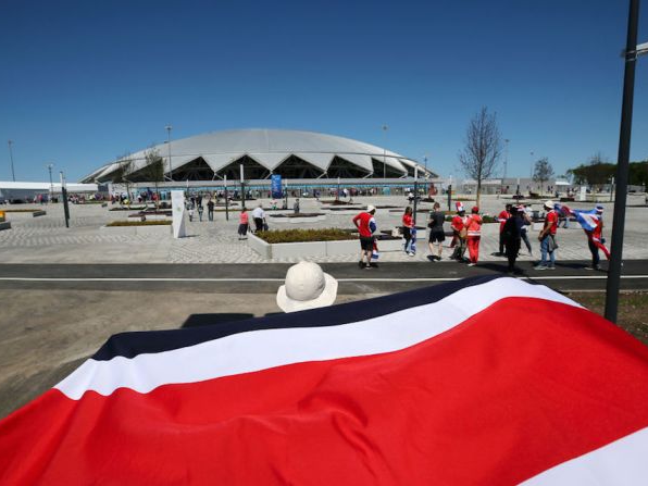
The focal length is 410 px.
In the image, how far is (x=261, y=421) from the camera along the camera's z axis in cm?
191

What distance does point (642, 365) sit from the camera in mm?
1865

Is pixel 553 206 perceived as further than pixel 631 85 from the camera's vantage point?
Yes

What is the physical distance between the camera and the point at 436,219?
13559 mm

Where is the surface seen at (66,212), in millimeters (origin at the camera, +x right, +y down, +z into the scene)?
(-16163, -1910, 25769)

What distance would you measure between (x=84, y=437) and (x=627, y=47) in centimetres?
644

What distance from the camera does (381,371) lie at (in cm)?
218

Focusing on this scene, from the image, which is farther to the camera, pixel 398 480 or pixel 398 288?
pixel 398 288

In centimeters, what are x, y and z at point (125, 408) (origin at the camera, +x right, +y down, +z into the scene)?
(-100, 83, 207)

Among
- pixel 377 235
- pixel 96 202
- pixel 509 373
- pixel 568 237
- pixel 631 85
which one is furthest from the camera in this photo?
pixel 96 202

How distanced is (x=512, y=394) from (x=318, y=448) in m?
0.90

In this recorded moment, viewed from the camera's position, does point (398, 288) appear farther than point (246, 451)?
Yes

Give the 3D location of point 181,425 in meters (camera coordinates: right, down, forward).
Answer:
(-0.69, 0.88, 1.98)

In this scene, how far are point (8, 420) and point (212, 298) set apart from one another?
24.5 feet

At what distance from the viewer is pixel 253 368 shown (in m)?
2.46

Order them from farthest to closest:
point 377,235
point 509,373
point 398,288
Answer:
point 377,235
point 398,288
point 509,373

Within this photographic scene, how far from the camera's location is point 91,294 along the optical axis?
9783 mm

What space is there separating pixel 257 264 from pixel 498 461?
1185 centimetres

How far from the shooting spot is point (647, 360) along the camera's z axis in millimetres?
1914

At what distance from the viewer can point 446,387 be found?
1.97 meters

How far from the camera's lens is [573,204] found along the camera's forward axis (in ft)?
145

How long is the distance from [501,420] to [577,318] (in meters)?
0.85

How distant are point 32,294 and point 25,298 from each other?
0.39 meters
